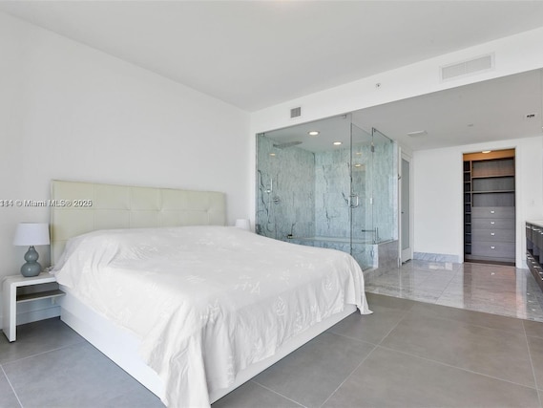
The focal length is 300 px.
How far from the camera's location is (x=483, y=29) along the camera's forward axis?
102 inches

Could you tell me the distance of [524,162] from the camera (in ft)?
17.0

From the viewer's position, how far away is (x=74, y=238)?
2.70 meters

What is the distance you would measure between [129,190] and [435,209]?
5645mm

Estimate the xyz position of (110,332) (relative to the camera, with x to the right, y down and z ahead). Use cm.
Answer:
(-108, 86, 200)

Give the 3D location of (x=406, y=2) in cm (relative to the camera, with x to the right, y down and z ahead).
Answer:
(105, -157, 232)

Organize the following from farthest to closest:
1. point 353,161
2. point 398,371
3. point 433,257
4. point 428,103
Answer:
point 433,257, point 353,161, point 428,103, point 398,371

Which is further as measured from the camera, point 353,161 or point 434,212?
point 434,212

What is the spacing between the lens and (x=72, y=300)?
8.30ft

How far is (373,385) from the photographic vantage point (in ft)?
5.70

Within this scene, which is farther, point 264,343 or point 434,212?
point 434,212

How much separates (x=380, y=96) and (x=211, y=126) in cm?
227

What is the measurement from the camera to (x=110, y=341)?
79.5 inches

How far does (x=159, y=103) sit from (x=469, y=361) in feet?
12.7

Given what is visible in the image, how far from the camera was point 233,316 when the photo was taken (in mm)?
1593

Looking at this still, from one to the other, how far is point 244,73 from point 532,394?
367cm

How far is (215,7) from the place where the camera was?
7.92ft

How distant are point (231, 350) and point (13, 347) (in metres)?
1.85

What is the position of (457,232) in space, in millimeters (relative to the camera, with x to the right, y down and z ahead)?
(3623, 559, 5755)

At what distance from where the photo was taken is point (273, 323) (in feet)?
5.99

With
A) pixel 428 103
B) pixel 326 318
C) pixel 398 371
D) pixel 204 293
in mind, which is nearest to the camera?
pixel 204 293

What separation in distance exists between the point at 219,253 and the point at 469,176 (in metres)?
6.46
